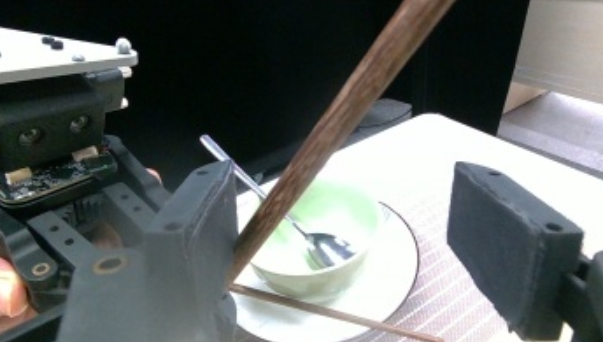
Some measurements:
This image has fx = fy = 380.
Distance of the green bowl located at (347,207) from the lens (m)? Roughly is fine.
0.35 metres.
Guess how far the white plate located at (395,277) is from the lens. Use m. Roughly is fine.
0.32 metres.
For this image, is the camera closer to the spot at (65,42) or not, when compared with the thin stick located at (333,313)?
Yes.
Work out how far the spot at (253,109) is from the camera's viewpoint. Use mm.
1449 millimetres.
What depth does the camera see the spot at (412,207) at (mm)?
420 millimetres.
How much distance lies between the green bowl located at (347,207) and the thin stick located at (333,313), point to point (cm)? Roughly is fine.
10 centimetres.
